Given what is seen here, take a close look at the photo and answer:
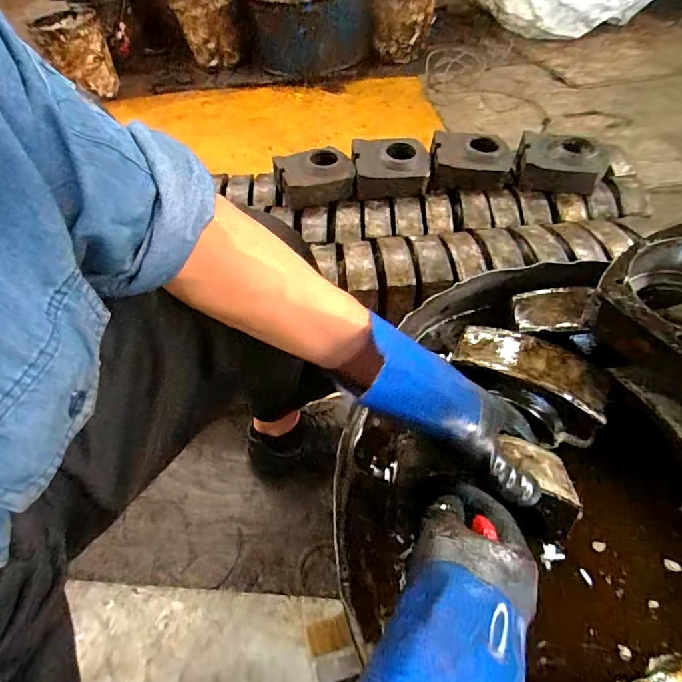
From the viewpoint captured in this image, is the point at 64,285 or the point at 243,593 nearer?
the point at 64,285

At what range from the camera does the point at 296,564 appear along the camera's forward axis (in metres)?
0.748

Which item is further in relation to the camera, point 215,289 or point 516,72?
point 516,72

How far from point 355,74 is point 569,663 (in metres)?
2.301

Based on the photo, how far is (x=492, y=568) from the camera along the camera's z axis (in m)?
0.300

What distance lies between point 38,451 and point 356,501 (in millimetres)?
325

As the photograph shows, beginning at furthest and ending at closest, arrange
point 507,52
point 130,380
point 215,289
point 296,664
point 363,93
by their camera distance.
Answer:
1. point 507,52
2. point 363,93
3. point 296,664
4. point 130,380
5. point 215,289

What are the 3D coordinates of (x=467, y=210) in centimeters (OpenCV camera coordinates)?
(29.8, -32.1, 105.5)

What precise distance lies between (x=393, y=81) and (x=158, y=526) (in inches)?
81.14

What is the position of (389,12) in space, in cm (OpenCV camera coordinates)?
(22.9, -160.2, 201.3)

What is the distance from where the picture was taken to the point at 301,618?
0.704m

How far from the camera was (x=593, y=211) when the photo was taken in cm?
109.0

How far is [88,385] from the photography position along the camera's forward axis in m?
0.287

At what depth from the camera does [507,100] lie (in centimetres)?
191.7

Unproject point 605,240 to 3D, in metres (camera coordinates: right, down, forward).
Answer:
(0.565, -0.224, 0.974)

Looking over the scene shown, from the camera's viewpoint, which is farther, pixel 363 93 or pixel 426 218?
pixel 363 93

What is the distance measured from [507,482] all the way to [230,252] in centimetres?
29.9

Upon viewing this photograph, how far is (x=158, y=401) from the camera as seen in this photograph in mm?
434

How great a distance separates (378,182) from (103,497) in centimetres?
91.8

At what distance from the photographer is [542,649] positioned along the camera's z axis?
404 millimetres

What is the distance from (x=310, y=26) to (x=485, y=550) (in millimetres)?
2214

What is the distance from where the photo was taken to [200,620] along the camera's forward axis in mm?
703

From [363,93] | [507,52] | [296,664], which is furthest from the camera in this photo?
[507,52]
